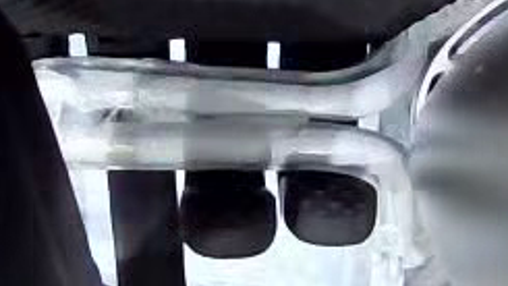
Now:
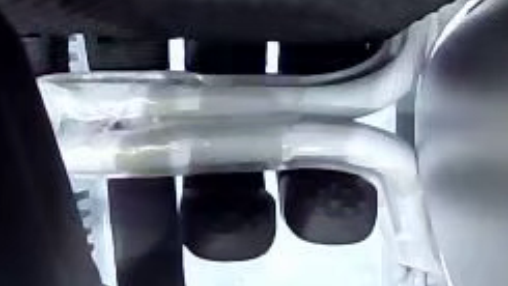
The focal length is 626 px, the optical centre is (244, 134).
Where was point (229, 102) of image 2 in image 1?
moved
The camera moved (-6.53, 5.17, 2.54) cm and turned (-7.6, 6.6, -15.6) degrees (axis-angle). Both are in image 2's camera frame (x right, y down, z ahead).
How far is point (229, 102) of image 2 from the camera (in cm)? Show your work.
Same point in image 1: it moved, so can't triangulate
Depth by eye: about 9.9 cm
